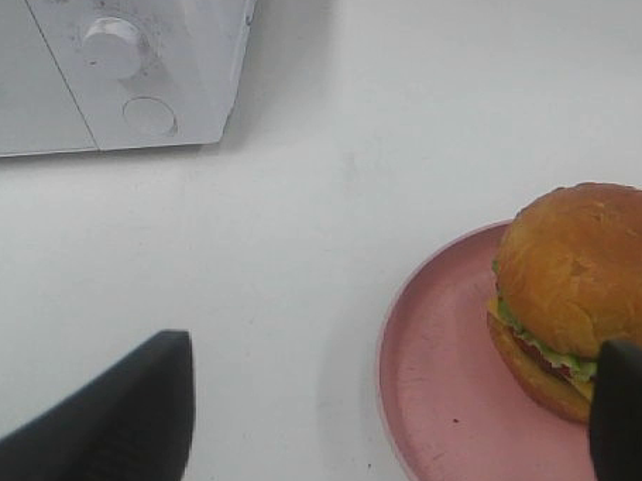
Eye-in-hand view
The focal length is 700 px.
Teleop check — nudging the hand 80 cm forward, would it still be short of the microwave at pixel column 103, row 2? No.
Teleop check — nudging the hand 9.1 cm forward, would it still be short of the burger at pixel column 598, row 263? Yes.
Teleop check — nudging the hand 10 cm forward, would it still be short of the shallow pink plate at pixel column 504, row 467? Yes.
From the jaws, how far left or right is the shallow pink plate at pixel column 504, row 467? 5.6 cm right.
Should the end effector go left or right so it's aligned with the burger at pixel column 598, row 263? Right.
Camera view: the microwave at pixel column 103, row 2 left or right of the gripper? Left.
